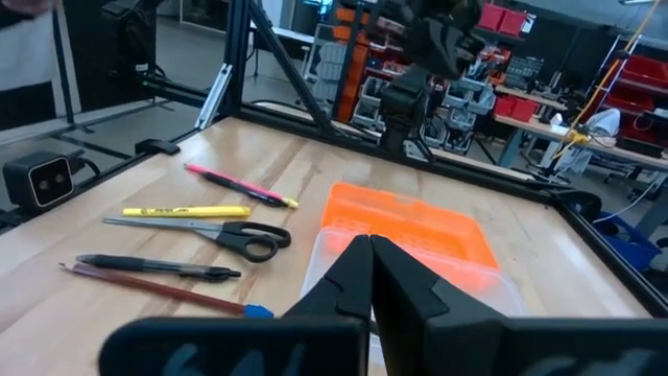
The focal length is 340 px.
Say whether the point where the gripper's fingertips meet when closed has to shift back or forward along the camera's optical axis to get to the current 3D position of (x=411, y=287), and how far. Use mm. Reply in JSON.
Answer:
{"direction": "back", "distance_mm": 39}

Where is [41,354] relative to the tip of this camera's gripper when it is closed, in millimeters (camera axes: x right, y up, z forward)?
(-211, -93, 119)

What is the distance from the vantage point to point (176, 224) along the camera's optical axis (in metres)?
0.368

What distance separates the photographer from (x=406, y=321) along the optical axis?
6.7 centimetres

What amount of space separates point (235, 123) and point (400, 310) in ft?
2.211

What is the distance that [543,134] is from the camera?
2.068 meters

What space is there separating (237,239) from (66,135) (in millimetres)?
2584

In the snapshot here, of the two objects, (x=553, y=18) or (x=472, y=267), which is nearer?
(x=472, y=267)

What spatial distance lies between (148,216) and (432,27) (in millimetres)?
400

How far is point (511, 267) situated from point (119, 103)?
3.160 meters

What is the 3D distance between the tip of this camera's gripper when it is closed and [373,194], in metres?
0.390

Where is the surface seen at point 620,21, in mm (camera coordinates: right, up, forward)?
(3183, 1884, 3778)

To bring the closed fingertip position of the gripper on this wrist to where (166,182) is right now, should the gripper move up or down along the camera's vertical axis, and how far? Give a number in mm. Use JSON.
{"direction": "up", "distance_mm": 28}

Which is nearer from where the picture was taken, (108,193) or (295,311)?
(295,311)

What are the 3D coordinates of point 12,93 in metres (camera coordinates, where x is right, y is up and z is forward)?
(-2.015, 0.596, 2.093)

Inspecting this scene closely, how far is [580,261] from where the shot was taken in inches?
20.46

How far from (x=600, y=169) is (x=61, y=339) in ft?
15.535

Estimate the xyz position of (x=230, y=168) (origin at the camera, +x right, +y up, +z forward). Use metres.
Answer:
(-0.163, 0.032, 0.519)

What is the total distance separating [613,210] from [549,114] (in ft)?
4.647

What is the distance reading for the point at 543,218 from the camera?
629mm

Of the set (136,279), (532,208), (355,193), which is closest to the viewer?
(136,279)

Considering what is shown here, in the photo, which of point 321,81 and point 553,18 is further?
point 553,18

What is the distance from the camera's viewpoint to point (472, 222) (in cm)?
48.4

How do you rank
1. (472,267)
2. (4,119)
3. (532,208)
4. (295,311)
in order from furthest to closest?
(4,119) → (532,208) → (472,267) → (295,311)

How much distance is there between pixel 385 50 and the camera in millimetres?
2244

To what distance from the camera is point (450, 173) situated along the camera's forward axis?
696 mm

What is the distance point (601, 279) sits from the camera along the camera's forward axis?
487 mm
